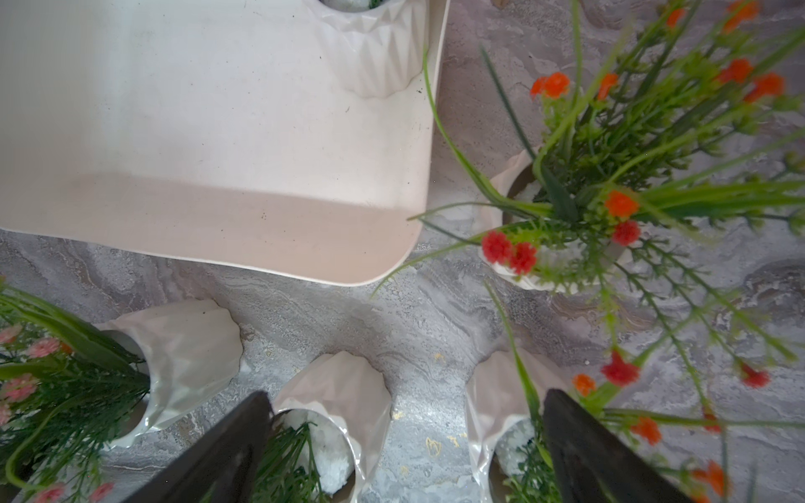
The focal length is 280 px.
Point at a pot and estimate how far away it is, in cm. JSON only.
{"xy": [373, 42], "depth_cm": 19.0}
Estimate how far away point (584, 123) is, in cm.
11.4
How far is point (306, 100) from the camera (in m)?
0.263
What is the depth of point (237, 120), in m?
0.272
